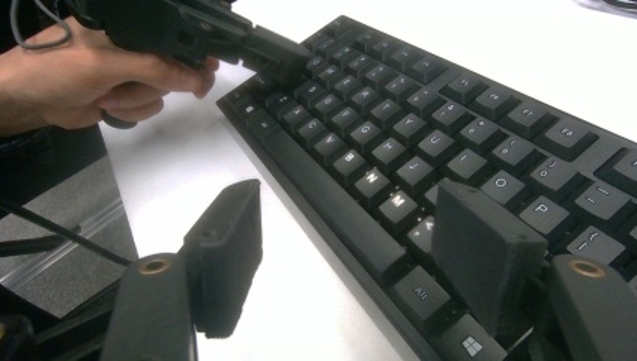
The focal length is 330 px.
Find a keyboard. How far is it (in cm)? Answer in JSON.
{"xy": [394, 124], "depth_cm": 18.4}
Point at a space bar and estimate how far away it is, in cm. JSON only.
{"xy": [373, 245], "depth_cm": 14.4}
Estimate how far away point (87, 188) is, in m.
1.293
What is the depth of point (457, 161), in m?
0.154
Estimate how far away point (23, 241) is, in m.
1.058
